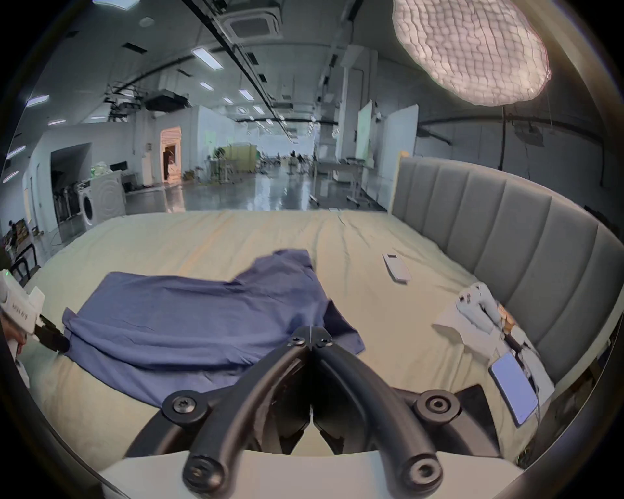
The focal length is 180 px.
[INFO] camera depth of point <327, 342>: 0.09 m
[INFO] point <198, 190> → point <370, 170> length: 4.27 m
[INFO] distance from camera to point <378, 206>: 3.30 m
